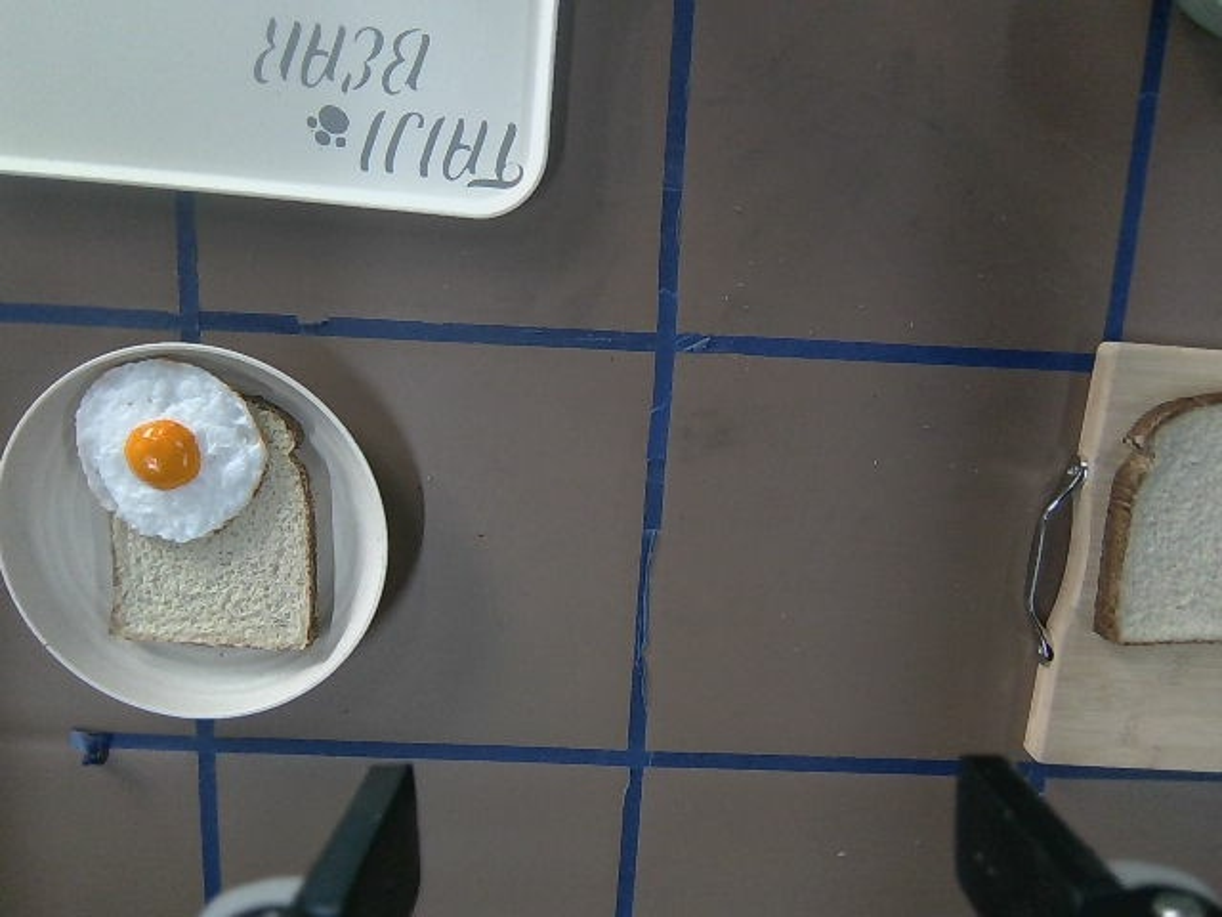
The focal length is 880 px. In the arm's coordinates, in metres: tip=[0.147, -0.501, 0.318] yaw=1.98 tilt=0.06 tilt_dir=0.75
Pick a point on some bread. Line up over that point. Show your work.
Bread: pixel (1159, 564)
Going straight down, the gripper lands at: (627, 480)
Error right in the image ≈ 0.281 m
Error up in the image ≈ -0.048 m
Image right, in the arm's axes = (cos(yaw), sin(yaw)) = (cos(1.98), sin(1.98)) = (-0.398, 0.917)
Image up, in the arm's axes = (-sin(yaw), cos(yaw)) = (-0.917, -0.398)
Move = error right × image right + error up × image up = 0.281 × (-0.398, 0.917) + (-0.048) × (-0.917, -0.398) = (-0.068, 0.277) m
Goal = tip + move = (0.147, -0.501) + (-0.068, 0.277) = (0.079, -0.224) m
Length of the move = √((-0.068)² + 0.277²) = 0.285 m
Lined up before moving (within 0.02 m)? 0.285 ≥ 0.02, so no
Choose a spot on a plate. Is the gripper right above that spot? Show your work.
Plate: pixel (52, 524)
Going straight down, the gripper lands at: (627, 480)
Error right in the image ≈ -0.303 m
Error up in the image ≈ -0.016 m
Image right, in the arm's axes = (cos(yaw), sin(yaw)) = (cos(1.98), sin(1.98)) = (-0.398, 0.917)
Image up, in the arm's axes = (-sin(yaw), cos(yaw)) = (-0.917, -0.398)
Move = error right × image right + error up × image up = -0.303 × (-0.398, 0.917) + (-0.016) × (-0.917, -0.398) = (0.135, -0.271) m
Goal = tip + move = (0.147, -0.501) + (0.135, -0.271) = (0.282, -0.772) m
Length of the move = √(0.135² + (-0.271)²) = 0.303 m
Lined up (within 0.02 m)? 0.303 ≥ 0.02, so no
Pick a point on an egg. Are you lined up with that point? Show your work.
Egg: pixel (172, 449)
Going straight down, the gripper lands at: (627, 480)
Error right in the image ≈ -0.223 m
Error up in the image ≈ 0.026 m
Image right, in the arm's axes = (cos(yaw), sin(yaw)) = (cos(1.98), sin(1.98)) = (-0.398, 0.917)
Image up, in the arm's axes = (-sin(yaw), cos(yaw)) = (-0.917, -0.398)
Move = error right × image right + error up × image up = -0.223 × (-0.398, 0.917) + 0.026 × (-0.917, -0.398) = (0.065, -0.215) m
Goal = tip + move = (0.147, -0.501) + (0.065, -0.215) = (0.212, -0.716) m
Length of the move = √(0.065² + (-0.215)²) = 0.225 m
Lined up (within 0.02 m)? 0.225 ≥ 0.02, so no
